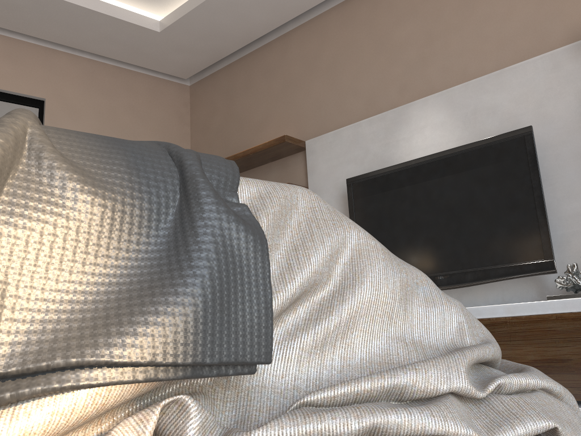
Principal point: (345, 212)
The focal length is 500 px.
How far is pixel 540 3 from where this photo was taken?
257cm

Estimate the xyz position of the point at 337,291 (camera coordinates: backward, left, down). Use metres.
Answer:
(-0.58, 0.01, 0.09)

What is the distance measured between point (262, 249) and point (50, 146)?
0.69ft

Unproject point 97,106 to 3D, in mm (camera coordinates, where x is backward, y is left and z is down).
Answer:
(-3818, 1897, -815)

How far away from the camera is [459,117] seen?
272cm

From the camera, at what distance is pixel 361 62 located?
3.25 meters

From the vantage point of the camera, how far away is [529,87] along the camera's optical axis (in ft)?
8.22

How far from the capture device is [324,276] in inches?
22.9

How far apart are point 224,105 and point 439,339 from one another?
148 inches

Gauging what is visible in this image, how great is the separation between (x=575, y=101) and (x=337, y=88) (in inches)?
60.6

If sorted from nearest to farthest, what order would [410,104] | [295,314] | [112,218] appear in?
1. [112,218]
2. [295,314]
3. [410,104]

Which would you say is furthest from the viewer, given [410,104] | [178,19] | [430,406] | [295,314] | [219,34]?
[219,34]

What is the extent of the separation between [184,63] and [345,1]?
1.47m

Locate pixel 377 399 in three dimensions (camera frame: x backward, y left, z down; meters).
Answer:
(-0.49, -0.03, 0.18)

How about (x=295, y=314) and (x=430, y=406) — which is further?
(x=295, y=314)

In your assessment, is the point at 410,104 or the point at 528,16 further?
the point at 410,104

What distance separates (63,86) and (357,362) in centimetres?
392

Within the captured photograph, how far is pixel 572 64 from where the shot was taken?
2.39 metres

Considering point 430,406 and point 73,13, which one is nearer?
point 430,406

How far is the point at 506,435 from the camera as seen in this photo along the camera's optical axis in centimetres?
47

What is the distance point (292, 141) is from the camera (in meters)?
3.31

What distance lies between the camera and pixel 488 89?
2641 millimetres

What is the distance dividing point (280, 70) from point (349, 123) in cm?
83
